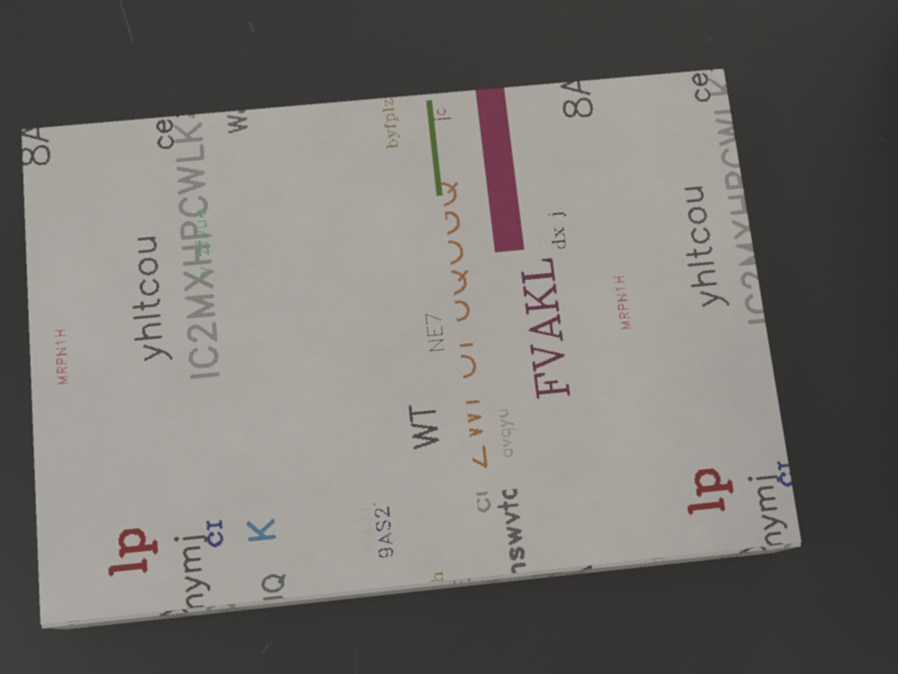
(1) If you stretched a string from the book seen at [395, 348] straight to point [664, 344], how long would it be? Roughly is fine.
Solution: 8 centimeters
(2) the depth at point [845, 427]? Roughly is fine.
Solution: 41 centimeters
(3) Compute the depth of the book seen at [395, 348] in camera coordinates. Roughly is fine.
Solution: 38 centimeters
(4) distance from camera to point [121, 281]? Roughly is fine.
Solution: 38 centimeters
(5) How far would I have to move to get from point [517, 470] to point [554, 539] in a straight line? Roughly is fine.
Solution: 2 centimeters
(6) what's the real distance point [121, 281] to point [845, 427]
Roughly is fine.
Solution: 22 centimeters
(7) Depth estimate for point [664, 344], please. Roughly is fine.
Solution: 38 centimeters
